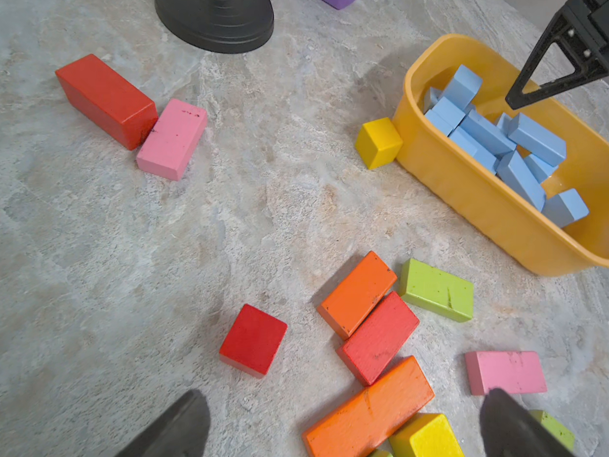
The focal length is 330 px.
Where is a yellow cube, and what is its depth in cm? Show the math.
Pixel: (378, 143)
Endpoints: (359, 153), (397, 132)
Apparent span = √((397 - 359)² + (153 - 132)²) = 43 px
Physical span ≈ 3.8 cm
Depth = focal length · physical span / apparent span = 330 · 3.8 / 43 = 29.2 cm
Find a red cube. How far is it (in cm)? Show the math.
Pixel: (254, 337)
Endpoints: (229, 330), (276, 353)
Apparent span = √((276 - 229)² + (353 - 330)²) = 52 px
Physical span ≈ 2.9 cm
Depth = focal length · physical span / apparent span = 330 · 2.9 / 52 = 18.4 cm
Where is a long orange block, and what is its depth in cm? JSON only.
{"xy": [346, 436], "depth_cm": 19.2}
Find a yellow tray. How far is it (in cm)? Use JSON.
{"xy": [554, 251], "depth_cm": 27.5}
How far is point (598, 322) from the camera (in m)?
0.312
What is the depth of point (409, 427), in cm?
20.2
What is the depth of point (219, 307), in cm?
21.3
